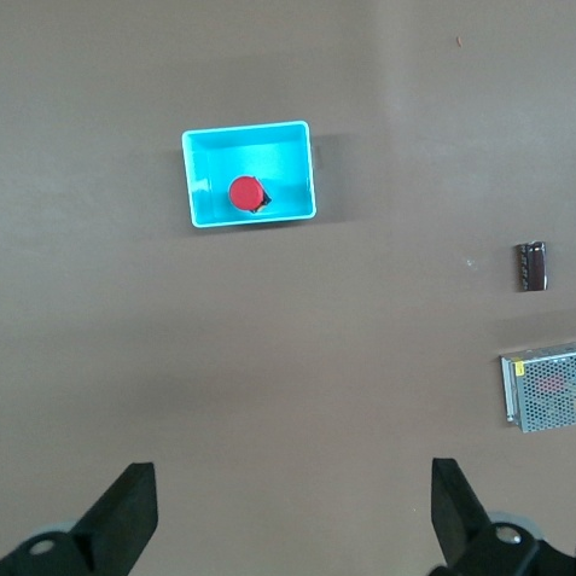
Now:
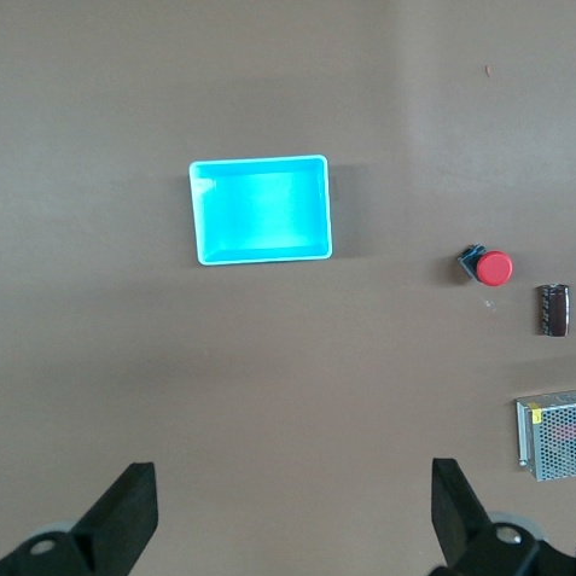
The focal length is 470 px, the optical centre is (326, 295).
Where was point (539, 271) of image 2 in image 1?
[516, 229]
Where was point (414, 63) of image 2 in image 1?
[390, 36]
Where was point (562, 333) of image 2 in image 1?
[540, 289]
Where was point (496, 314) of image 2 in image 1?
[478, 272]
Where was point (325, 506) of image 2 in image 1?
[320, 465]
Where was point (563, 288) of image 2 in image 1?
[540, 244]
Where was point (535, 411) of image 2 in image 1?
[518, 363]
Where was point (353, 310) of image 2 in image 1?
[340, 272]
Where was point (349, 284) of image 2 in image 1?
[336, 247]
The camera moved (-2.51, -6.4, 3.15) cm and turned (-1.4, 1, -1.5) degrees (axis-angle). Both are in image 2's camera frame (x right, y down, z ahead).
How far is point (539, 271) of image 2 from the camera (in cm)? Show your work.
In image 1: (516, 229)
Lens distortion: small
Without the rotation = (516, 229) rotated by (1.4, -1, 1.5) degrees = (509, 223)
Shift in y = 223 - 271 = -48 px
Pixels from centre = 223 - 295 = -72 px
Depth = (focal length * move down - pixels from centre * move ahead) / shift = (470 * (-6.4) - (-72) * 3.15) / (-48) = (-3008 - (-226.8)) / (-48) = -2781.2 / (-48) = 57.9 cm
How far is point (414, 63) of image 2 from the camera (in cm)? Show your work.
In image 1: (390, 36)
Lens distortion: small
Without the rotation = (390, 36) rotated by (1.4, -1, 1.5) degrees = (389, 23)
Shift in y = 23 - 63 = -40 px
Pixels from centre = 23 - 295 = -272 px
Depth = (focal length * move down - pixels from centre * move ahead) / shift = (470 * (-6.4) - (-272) * 3.15) / (-40) = (-3008 - (-856.8)) / (-40) = -2151.2 / (-40) = 53.8 cm
